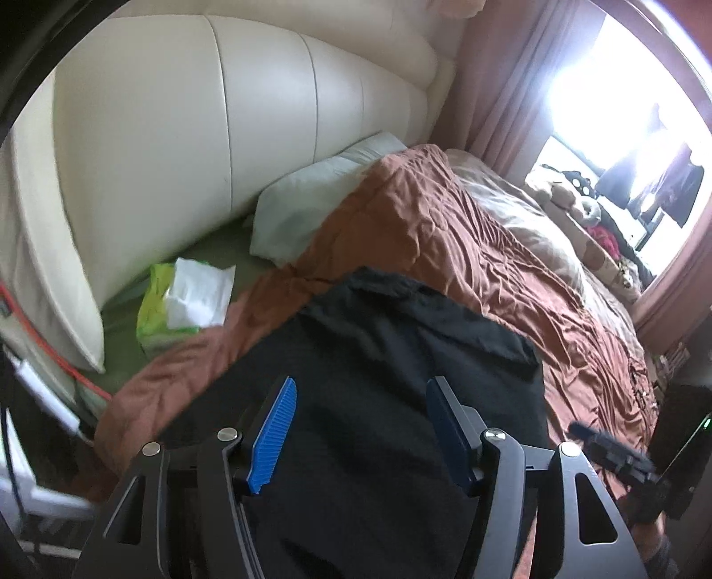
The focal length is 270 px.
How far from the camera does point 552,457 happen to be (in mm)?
61

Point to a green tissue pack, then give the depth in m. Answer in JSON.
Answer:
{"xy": [177, 303], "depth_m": 0.257}

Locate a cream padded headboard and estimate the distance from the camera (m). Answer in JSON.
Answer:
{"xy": [222, 124], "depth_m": 0.277}

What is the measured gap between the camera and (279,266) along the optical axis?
42.7 centimetres

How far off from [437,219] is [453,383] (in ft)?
1.11

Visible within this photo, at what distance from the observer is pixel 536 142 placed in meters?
1.09

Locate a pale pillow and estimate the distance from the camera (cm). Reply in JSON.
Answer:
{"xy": [311, 200], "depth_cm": 41.6}

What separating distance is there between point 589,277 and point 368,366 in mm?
1626

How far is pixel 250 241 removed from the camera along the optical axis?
0.45 m

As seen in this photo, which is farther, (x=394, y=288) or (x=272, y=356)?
(x=394, y=288)

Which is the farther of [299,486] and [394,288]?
[394,288]

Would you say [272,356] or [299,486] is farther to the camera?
[272,356]

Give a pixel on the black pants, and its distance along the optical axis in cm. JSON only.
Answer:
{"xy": [378, 379], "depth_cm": 19.7}

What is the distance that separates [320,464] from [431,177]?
0.62 meters

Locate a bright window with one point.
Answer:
(623, 111)

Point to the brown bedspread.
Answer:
[467, 232]

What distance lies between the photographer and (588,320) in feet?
2.50

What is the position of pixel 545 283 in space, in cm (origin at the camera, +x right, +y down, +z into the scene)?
(64.8, -7.6, 78.5)

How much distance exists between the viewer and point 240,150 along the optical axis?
32.9 centimetres

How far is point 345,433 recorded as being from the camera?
163mm

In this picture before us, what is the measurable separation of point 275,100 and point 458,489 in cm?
52.9

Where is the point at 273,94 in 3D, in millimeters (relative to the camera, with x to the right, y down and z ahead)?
(-134, -334, 321)

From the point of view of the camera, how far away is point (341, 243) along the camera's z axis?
0.41 meters
